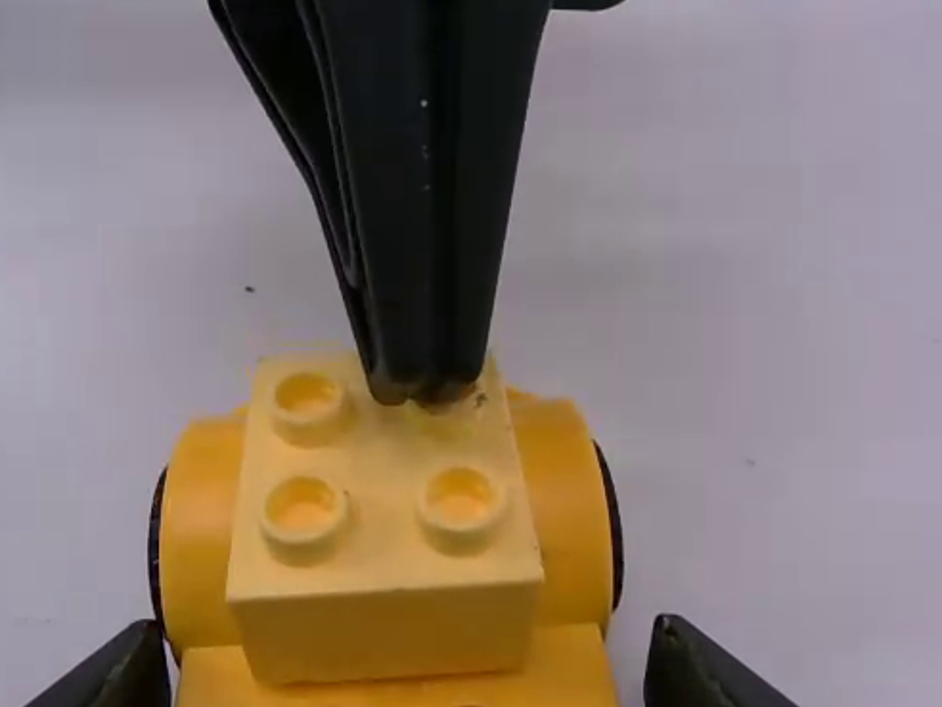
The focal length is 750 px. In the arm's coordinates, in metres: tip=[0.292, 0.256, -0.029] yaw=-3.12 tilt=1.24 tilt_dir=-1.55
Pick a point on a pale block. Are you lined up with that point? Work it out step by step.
Pale block: pixel (387, 568)
Spot straight below the gripper: (411, 661)
Offset right in the picture ≈ -0.002 m
Offset up in the picture ≈ -0.004 m
Picture right, in the arm's axes = (cos(yaw), sin(yaw)) = (cos(-3.12), sin(-3.12)) = (-1.000, -0.022)
Picture up, in the arm's axes = (-sin(yaw), cos(yaw)) = (0.022, -1.000)
Move = offset right × picture right + offset up × picture up = -0.002 × (-1.000, -0.022) + (-0.004) × (0.022, -1.000) = (0.002, 0.004) m
Target = tip + move = (0.292, 0.256) + (0.002, 0.004) = (0.294, 0.260) m
Length of the move = √(0.002² + 0.004²) = 0.004 m
Lined up (within 0.02 m)? 0.004 < 0.02, so yes
